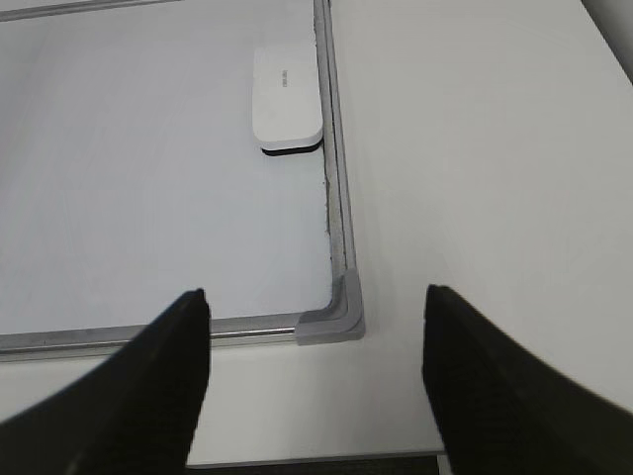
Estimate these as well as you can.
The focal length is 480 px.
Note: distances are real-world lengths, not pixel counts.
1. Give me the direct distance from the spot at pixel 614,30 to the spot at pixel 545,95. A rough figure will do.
That's roughly 13 centimeters.
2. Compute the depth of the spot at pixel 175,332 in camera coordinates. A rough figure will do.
Approximately 9 centimeters.
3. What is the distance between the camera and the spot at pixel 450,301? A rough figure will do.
Approximately 11 centimeters.
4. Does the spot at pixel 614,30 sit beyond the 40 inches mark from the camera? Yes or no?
no
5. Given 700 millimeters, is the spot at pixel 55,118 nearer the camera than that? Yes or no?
yes
